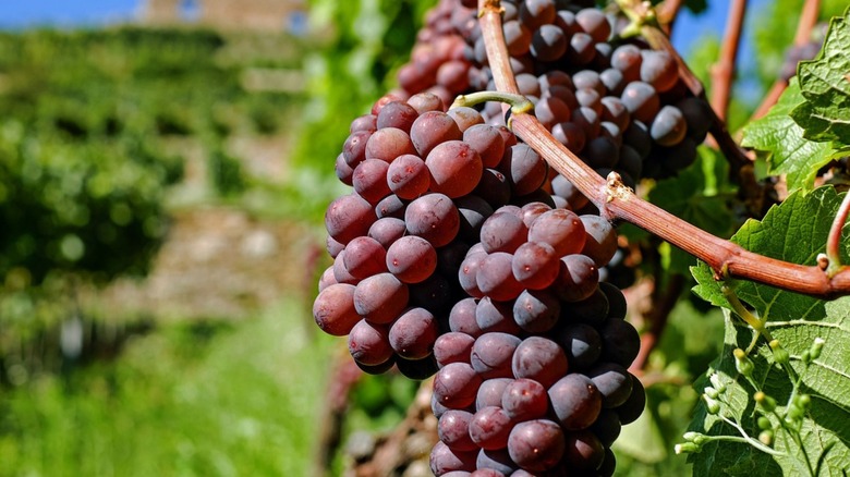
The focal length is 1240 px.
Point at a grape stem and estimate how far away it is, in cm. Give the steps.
Location: (837, 237)
Opposite edges: (829, 276), (845, 195)
Size in the image = √((845 - 829)² + (276 - 195)²) = 83 px
Real size ≈ 2.0 cm
Depth = focal length × real size / size in the image = 1240 × 2.0 / 83 = 29.9 cm
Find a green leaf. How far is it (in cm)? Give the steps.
Location: (796, 335)
Opposite edges: (769, 473), (798, 192)
Size in the image = √((798 - 769)² + (473 - 192)²) = 282 px
Real size ≈ 7.8 cm
Depth = focal length × real size / size in the image = 1240 × 7.8 / 282 = 34.3 cm
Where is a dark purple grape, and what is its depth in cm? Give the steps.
Location: (559, 231)
Opposite edges: (532, 223), (584, 239)
Size in the image = √((584 - 532)² + (239 - 223)²) = 54 px
Real size ≈ 1.5 cm
Depth = focal length × real size / size in the image = 1240 × 1.5 / 54 = 34.4 cm
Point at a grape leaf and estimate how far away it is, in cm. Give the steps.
Location: (788, 142)
Opposite edges: (770, 108), (810, 188)
Size in the image = √((810 - 770)² + (188 - 108)²) = 89 px
Real size ≈ 3.1 cm
Depth = focal length × real size / size in the image = 1240 × 3.1 / 89 = 43.2 cm
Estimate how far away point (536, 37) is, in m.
0.438
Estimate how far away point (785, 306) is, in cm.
34.3
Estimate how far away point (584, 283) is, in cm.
33.4
